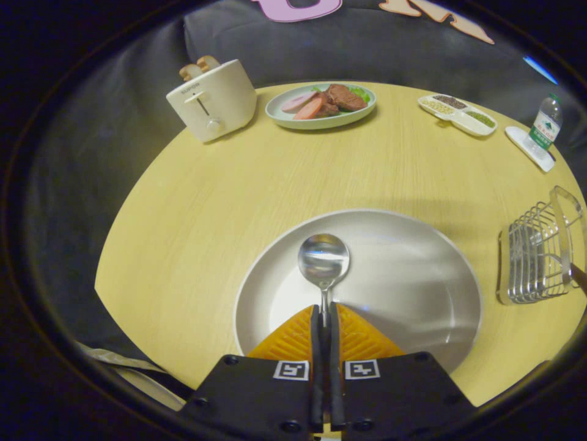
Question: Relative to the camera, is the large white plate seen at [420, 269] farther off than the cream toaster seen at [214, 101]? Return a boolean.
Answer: false

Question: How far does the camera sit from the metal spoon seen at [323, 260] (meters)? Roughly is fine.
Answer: 0.17 meters

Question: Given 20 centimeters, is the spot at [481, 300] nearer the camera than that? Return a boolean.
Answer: true

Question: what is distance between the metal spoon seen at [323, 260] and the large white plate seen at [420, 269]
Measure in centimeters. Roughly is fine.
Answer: 9 centimeters

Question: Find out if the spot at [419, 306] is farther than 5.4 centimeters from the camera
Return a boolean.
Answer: true

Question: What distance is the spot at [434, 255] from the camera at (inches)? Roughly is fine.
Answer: 6 inches

